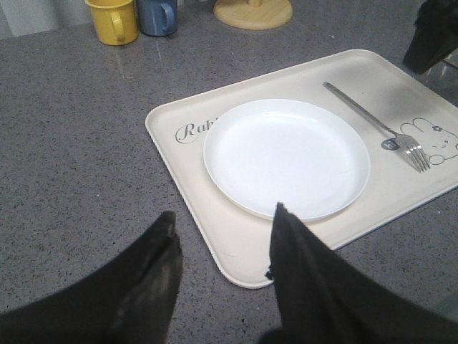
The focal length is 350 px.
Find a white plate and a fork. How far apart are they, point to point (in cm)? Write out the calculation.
White plate: at (288, 152), depth ≈ 41.5 cm
Fork: at (409, 145), depth ≈ 42.4 cm
Difference in the image plane ≈ 14.6 cm
Depth difference = 42.4 - 41.5 = 0.9 cm
Distance = √(difference in the image plane² + depth difference²) = √(14.6² + 0.9²) = 14.6 cm
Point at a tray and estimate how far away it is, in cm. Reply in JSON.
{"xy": [236, 236], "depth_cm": 33.9}
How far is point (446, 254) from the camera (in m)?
0.332
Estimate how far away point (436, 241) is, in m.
0.341
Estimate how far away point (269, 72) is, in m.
0.533
